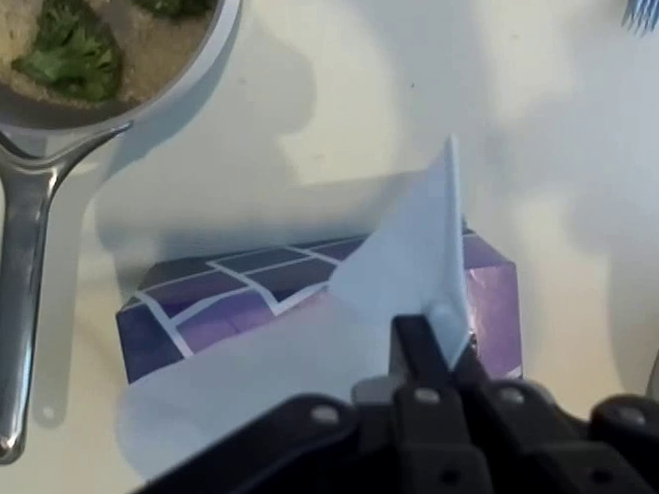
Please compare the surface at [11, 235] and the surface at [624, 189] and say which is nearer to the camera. Going with the surface at [11, 235].
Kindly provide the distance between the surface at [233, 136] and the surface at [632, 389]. They're about 355mm apart.
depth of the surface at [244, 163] I'd estimate 512mm.
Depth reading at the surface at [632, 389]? Roughly 565mm from the viewpoint.
